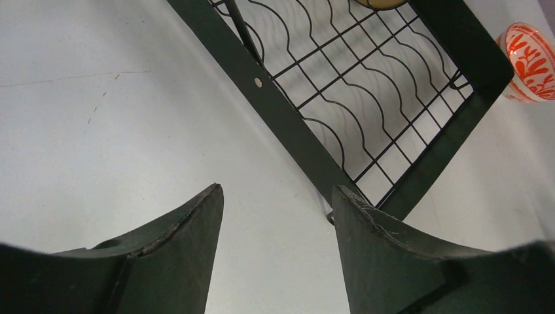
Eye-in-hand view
In this picture, how far from the camera is the spot at pixel (520, 16)? Tell me briefly.
=> Depth: 49.8 cm.
how far between the spot at pixel (520, 16) and the spot at pixel (186, 163)
Tell me briefly.
=> I get 62.6 cm.
How much further away from here is the spot at pixel (429, 207) than the spot at pixel (186, 163)? Tell me briefly.
=> Around 8.0 cm deeper.
What's the camera's distance to the spot at pixel (87, 180)? Tell me briefly.
=> The camera is 21.7 cm from the spot at pixel (87, 180).
